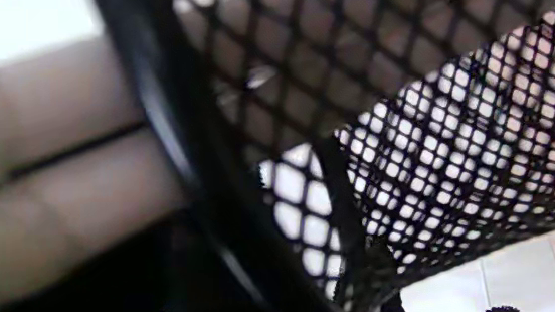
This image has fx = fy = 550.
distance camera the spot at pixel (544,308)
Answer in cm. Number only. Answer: 38.9
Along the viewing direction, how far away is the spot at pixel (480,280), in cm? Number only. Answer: 40.1
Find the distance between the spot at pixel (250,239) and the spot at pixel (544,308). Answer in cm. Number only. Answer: 40.9
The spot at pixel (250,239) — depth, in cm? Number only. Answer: 5.1
